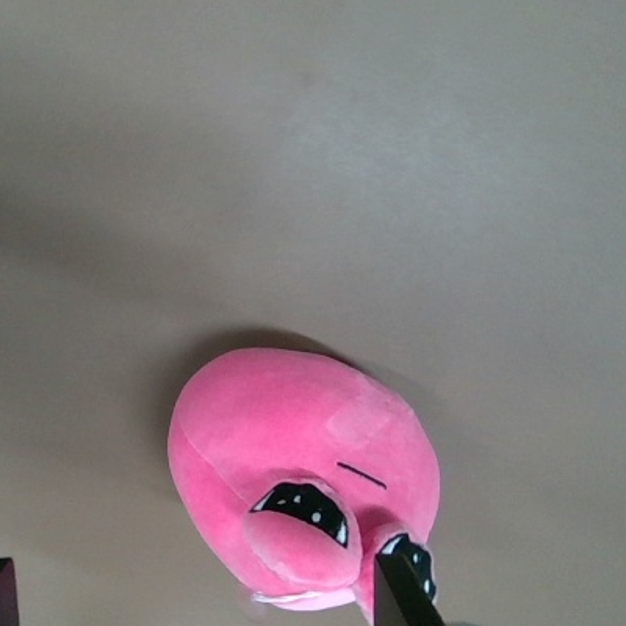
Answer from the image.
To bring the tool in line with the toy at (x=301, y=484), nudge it right.
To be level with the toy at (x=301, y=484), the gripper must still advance 7 in.
